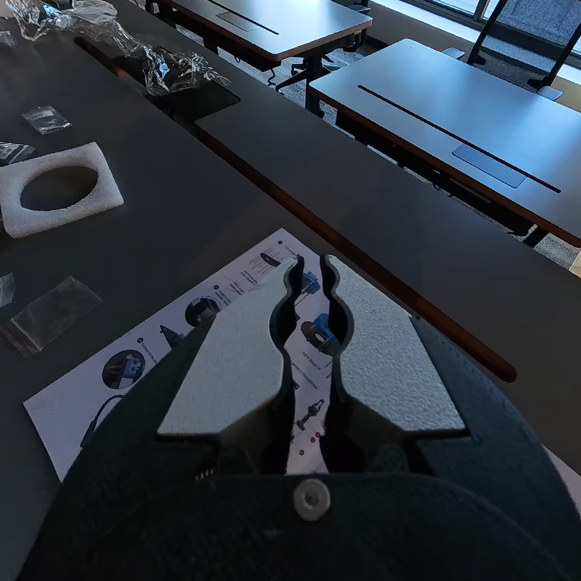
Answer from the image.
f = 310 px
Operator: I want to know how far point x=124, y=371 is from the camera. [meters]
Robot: roughly 0.286m
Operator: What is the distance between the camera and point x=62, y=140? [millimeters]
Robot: roughly 456mm
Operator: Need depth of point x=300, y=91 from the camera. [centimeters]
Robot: roughly 251.9cm
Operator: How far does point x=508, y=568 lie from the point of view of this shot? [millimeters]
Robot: roughly 41mm
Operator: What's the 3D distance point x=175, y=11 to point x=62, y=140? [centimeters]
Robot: roughly 195.1cm
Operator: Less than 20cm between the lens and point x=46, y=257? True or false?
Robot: false
